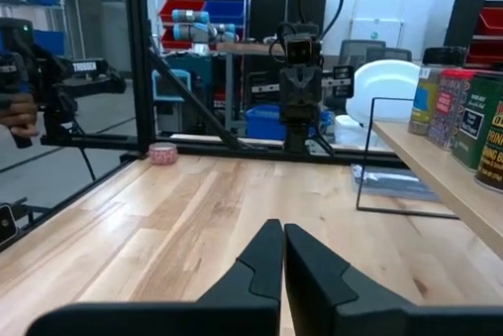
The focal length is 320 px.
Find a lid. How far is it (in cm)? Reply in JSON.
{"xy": [446, 56], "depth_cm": 36.8}
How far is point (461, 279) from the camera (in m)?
0.37
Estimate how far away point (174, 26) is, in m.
2.58
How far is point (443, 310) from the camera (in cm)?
3.6
